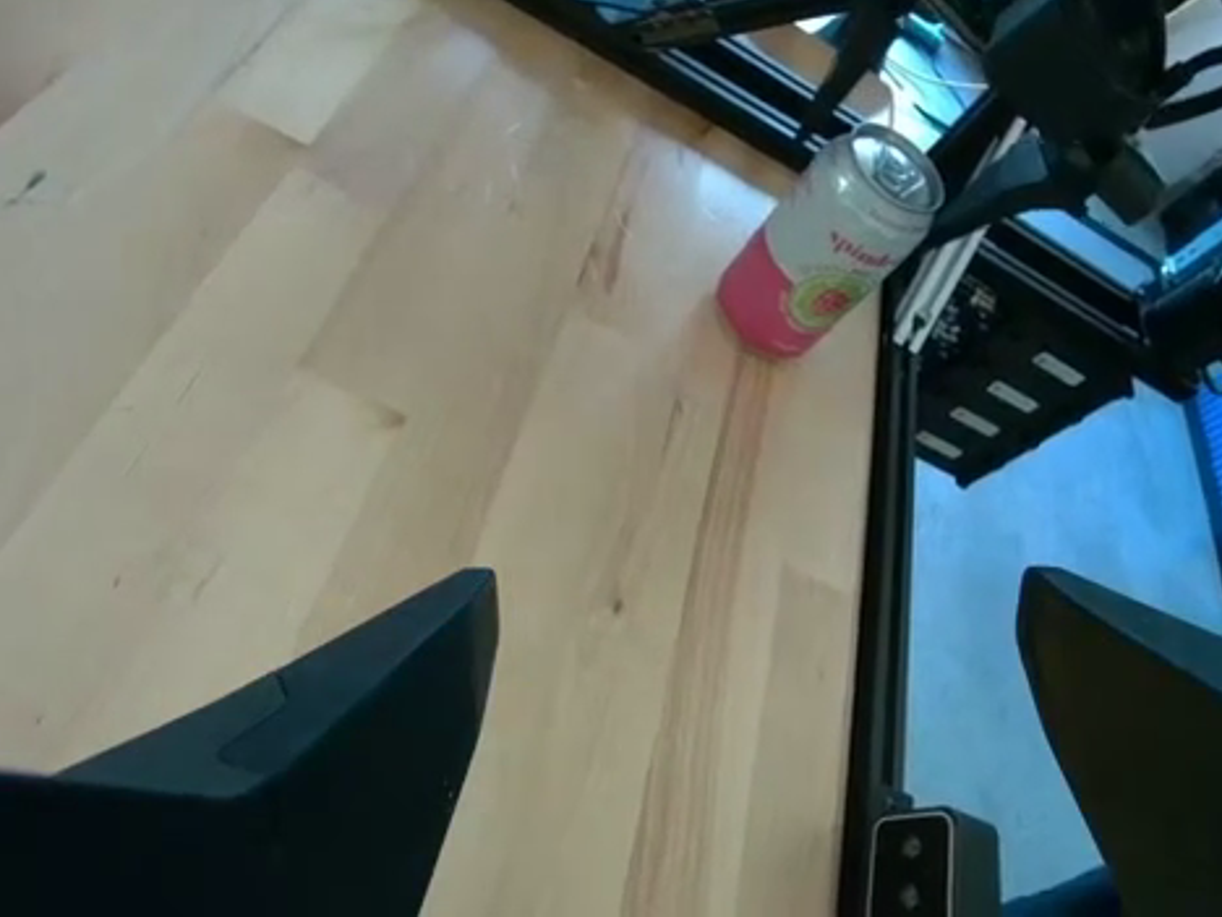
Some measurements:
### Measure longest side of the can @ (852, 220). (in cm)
12.8 centimeters or so.

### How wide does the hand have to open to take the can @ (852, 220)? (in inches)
I'd estimate 2.5 inches.

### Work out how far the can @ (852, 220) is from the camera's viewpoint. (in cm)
40.3 centimeters.

